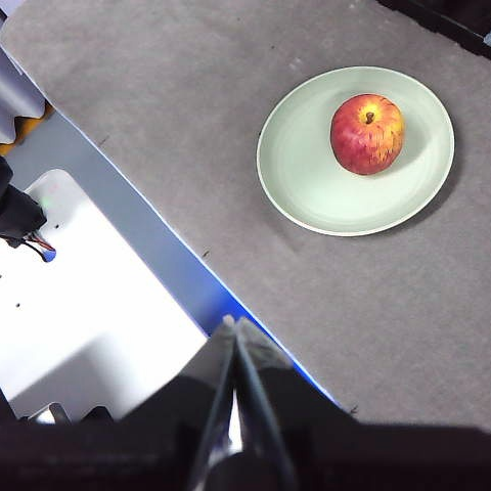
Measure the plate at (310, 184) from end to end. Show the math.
Physical size ≈ 19.9 cm
Endpoints: (257, 151), (454, 151)
Size in the image = 454 - 257 = 197 px
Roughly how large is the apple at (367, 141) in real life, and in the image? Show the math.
Physical size ≈ 7.8 cm
Endpoints: (367, 94), (367, 175)
Size in the image = 175 - 94 = 81 px
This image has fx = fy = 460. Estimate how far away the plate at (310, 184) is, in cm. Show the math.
Distance from the camera = focal length · physical size / size in the image = 460 · 19.9 / 197 = 46.5 cm
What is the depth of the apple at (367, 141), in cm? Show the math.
Distance from the camera = focal length · physical size / size in the image = 460 · 7.8 / 81 = 44.3 cm
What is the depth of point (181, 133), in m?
0.575
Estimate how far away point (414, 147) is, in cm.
48.8
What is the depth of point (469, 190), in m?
0.461
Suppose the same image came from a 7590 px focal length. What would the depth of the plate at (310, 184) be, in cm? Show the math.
Distance from the camera = focal length · physical size / size in the image = 7590 · 19.9 / 197 = 766.7 cm
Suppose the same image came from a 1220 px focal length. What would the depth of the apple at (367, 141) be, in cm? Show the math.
Distance from the camera = focal length · physical size / size in the image = 1220 · 7.8 / 81 = 117.5 cm
